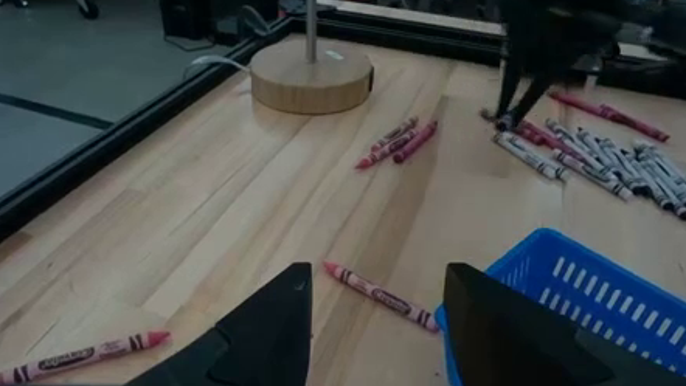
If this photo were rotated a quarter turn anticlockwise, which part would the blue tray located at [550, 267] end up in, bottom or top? top
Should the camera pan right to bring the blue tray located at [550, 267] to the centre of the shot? yes
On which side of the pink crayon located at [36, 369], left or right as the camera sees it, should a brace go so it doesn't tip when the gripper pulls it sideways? right
